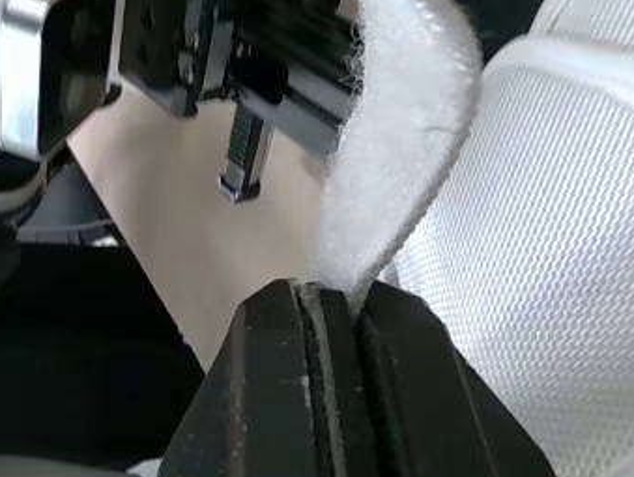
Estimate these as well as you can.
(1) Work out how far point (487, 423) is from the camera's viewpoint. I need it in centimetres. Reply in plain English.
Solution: Point (487, 423) lies at roughly 6.8 cm from the camera.
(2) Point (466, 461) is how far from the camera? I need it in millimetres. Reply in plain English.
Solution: From the lens, point (466, 461) is about 63 mm away.
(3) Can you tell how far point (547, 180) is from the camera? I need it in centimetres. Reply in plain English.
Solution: From the lens, point (547, 180) is about 14.2 cm away.
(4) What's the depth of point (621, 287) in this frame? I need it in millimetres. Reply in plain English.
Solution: The estimated depth of point (621, 287) from the camera is 124 mm.
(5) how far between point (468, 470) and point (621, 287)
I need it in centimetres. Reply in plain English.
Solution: Point (621, 287) lies at a distance from point (468, 470) of about 7.4 cm.
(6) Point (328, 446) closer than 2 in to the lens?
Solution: No.
